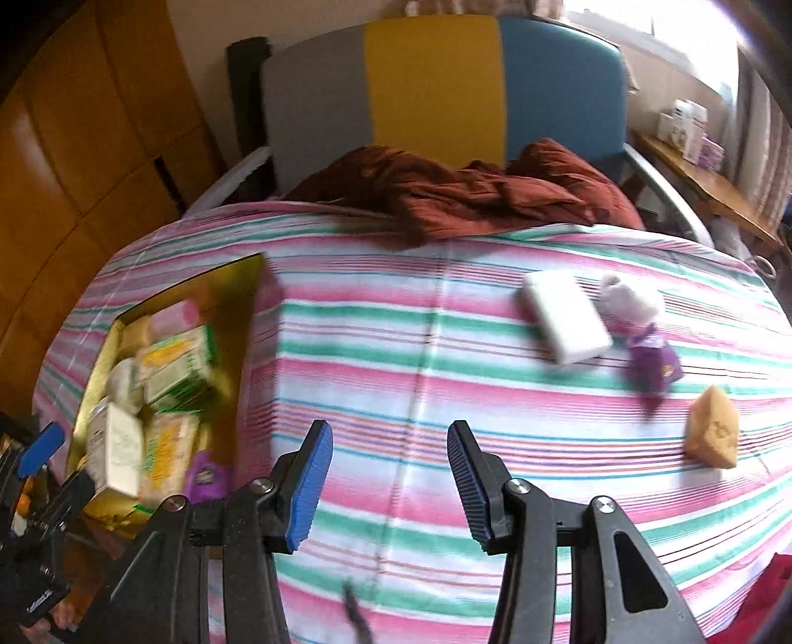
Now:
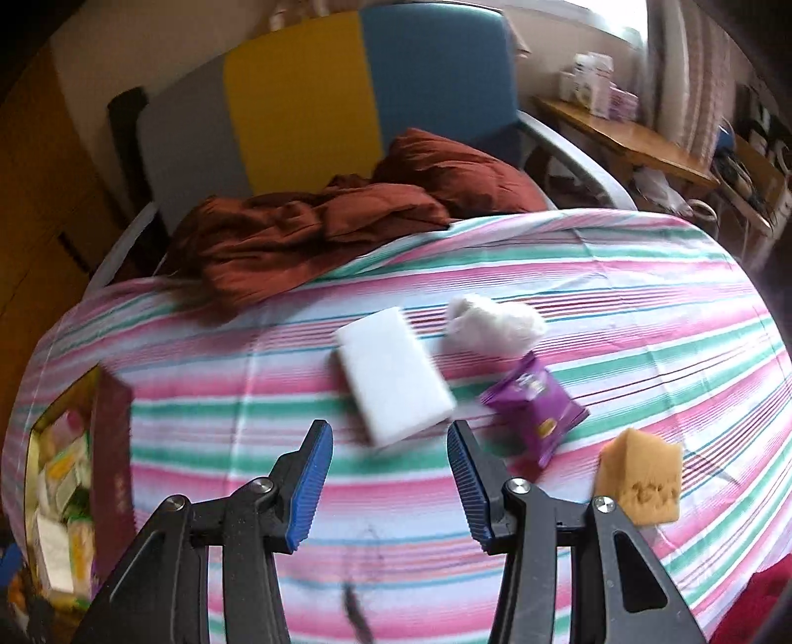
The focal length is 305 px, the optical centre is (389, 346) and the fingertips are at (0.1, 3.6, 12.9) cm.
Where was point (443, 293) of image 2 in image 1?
[589, 271]
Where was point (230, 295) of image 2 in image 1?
[428, 225]
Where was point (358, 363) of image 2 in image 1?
[546, 301]
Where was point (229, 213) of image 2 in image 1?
[425, 160]
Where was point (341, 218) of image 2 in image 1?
[520, 193]
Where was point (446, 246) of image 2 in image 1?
[590, 239]
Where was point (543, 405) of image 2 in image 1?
[665, 355]
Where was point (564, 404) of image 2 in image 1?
[675, 360]
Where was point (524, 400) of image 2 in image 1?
[654, 348]
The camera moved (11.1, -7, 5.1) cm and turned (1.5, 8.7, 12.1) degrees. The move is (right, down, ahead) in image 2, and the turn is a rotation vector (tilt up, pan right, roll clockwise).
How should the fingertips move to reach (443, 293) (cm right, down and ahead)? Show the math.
Match in image 1: (589, 271)
Lens distortion: too large to triangulate
Depth ≈ 25.8 cm
Right of the camera ≈ 4.7 cm
Down from the camera ≈ -4.6 cm
Offset = (right, down, depth) - fingertips = (4.7, -4.6, 25.8) - (0.1, 3.6, 12.9) = (4.6, -8.2, 12.9) cm
Between the fingers? no
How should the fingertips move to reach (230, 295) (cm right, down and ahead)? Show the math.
Match in image 1: (428, 225)
Lens distortion: too large to triangulate
Depth ≈ 24.2 cm
Right of the camera ≈ -14.0 cm
Down from the camera ≈ -4.5 cm
Offset = (right, down, depth) - fingertips = (-14.0, -4.5, 24.2) - (0.1, 3.6, 12.9) = (-14.1, -8.1, 11.3) cm
Between the fingers? no
